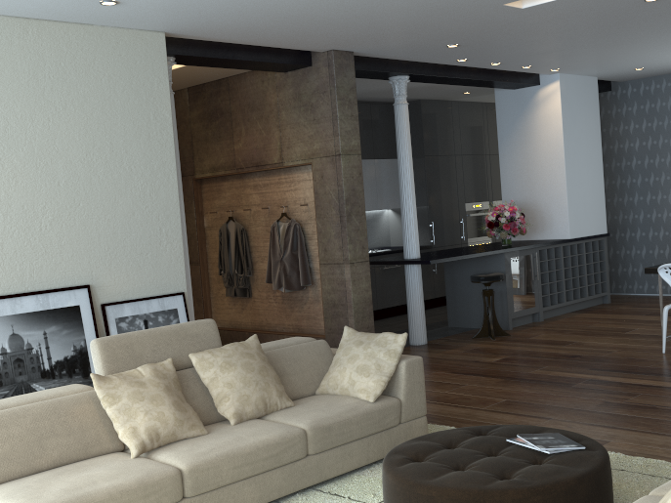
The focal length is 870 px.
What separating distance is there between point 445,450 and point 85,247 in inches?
129

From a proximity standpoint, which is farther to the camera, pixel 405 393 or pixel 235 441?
pixel 405 393

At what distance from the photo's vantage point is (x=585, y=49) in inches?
351

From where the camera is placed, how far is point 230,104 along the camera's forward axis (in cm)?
911

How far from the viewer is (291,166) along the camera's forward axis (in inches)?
335

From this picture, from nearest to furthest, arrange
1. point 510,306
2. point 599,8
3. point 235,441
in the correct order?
point 235,441 < point 599,8 < point 510,306

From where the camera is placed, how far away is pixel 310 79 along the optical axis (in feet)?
26.9

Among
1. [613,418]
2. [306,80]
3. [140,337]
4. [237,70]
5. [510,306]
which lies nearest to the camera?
[140,337]

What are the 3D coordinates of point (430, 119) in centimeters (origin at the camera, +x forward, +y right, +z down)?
(1237, 136, -189)

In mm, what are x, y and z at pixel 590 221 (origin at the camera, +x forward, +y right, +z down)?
(11046, 3287, -391)

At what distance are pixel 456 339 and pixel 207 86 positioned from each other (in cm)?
386

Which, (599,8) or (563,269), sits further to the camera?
(563,269)

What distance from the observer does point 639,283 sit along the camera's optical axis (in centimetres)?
1202

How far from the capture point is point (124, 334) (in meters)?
4.83

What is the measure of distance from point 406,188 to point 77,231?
405cm

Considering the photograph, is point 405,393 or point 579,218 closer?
point 405,393

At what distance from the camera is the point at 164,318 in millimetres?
6622

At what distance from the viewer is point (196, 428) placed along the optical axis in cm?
463

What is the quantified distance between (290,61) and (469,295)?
12.4ft

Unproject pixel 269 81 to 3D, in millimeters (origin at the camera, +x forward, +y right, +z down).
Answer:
(8624, -658, -1689)

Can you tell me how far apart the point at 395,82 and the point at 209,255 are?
2822 mm

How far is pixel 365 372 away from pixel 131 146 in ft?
8.54

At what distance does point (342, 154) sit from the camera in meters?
8.00
